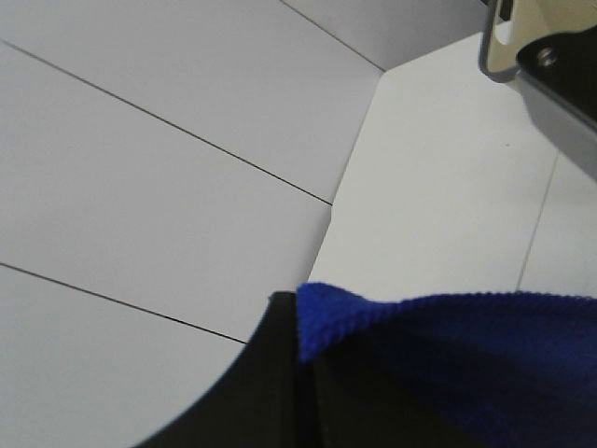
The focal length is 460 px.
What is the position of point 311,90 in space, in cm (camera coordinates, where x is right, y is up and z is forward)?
(3.4, 27.5, 111.4)

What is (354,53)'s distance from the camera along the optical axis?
1169 mm

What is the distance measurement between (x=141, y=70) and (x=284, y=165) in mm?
369

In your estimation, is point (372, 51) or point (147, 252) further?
point (372, 51)

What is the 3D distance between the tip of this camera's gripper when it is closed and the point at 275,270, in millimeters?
962

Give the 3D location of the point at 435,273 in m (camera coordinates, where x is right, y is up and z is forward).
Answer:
(0.234, -0.117, 0.781)

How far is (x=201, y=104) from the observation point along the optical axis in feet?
3.28

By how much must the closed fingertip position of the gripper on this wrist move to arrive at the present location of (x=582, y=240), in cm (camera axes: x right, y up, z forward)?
(36.5, -1.5, 47.4)

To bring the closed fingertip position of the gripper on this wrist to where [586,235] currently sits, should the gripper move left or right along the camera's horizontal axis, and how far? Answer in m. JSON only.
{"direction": "right", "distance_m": 0.369}

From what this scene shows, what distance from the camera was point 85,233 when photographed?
89.1cm

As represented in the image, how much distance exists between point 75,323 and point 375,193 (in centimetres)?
66.0

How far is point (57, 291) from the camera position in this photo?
86.9 cm

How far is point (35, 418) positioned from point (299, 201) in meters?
0.68

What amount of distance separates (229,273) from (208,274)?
0.152ft

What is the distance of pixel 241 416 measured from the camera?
66 mm

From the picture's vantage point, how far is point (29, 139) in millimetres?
852

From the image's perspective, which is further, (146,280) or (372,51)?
(372,51)

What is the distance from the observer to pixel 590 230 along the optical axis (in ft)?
1.94

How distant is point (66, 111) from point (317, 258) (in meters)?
0.62

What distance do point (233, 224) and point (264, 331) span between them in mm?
947

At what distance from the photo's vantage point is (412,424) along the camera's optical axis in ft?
0.21

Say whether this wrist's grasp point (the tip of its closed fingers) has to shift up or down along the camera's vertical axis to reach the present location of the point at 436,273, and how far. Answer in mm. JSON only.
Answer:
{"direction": "down", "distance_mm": 87}

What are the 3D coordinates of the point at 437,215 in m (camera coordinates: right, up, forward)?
(0.254, -0.021, 0.835)

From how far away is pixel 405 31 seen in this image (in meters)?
1.20
